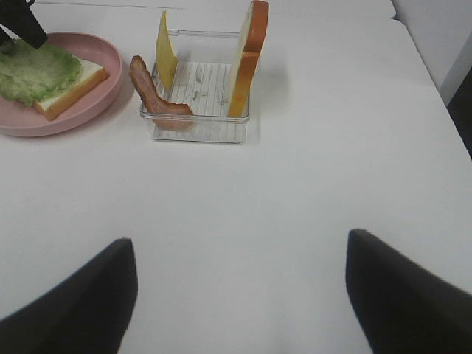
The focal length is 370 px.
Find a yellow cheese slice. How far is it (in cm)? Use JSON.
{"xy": [166, 60], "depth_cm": 53.2}
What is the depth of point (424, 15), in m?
0.60
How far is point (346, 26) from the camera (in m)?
0.66
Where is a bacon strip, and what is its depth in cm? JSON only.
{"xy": [141, 79], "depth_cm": 43.9}
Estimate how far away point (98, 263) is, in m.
0.10
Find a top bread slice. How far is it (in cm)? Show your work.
Location: (94, 74)
Edges: (45, 115), (96, 64)
Size in pixels = sqrt((96 - 45)**2 + (115 - 64)**2) = 72 px
Actual size ~ 10.5 cm
Distance = focal length * actual size / size in pixels = 370 * 10.5 / 72 = 54.0 cm
